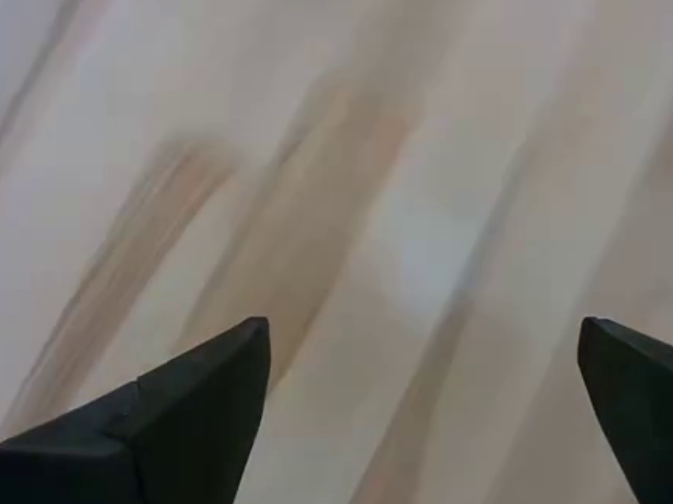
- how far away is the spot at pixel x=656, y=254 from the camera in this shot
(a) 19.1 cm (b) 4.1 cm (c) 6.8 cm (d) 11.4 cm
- (a)
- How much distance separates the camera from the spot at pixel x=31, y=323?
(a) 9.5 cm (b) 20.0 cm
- (b)
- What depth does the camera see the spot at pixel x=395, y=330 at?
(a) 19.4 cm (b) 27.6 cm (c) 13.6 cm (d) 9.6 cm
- (a)
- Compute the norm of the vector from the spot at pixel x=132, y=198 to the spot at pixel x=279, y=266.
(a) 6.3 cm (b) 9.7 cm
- (a)
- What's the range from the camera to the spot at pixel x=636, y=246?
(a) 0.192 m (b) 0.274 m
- (a)
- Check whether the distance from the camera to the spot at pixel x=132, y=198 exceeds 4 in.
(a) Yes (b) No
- (a)
